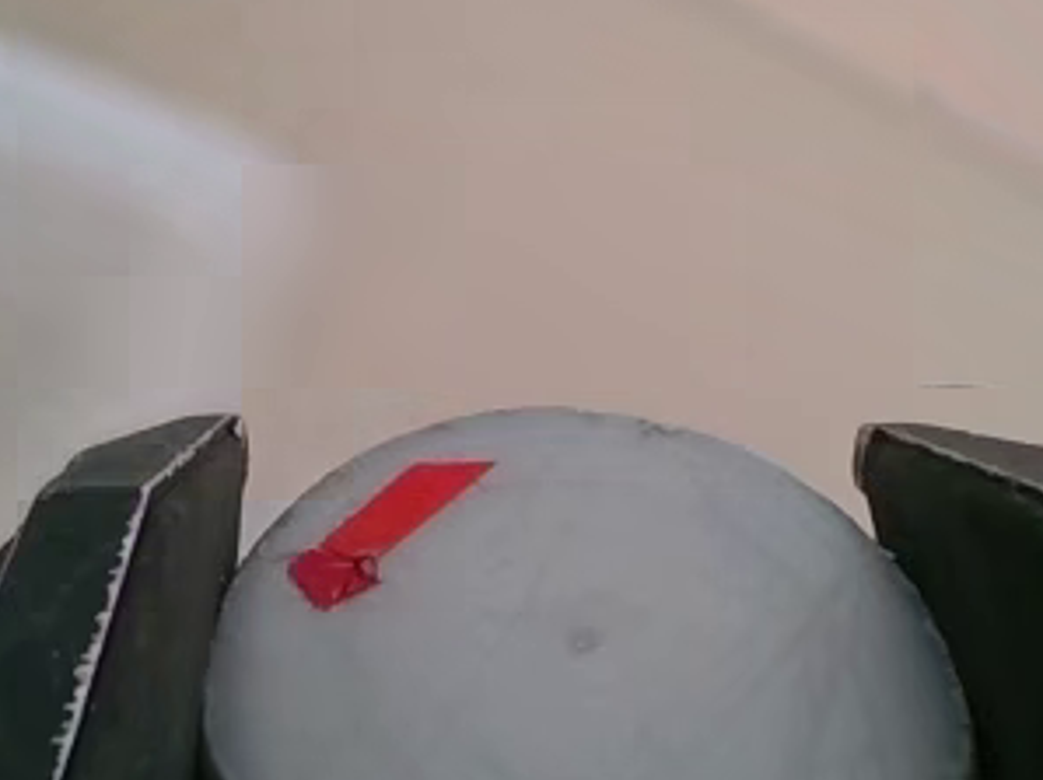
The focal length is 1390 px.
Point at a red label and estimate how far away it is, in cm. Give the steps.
Location: (337, 568)
Edge pixels: (304, 595), (468, 463)
Size in the image = √((468 - 304)² + (595 - 463)²) = 211 px
Real size ≈ 1.4 cm
Distance = focal length × real size / size in the image = 1390 × 1.4 / 211 = 9.2 cm
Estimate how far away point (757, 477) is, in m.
0.094
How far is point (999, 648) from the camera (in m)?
0.079
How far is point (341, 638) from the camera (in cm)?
8.2
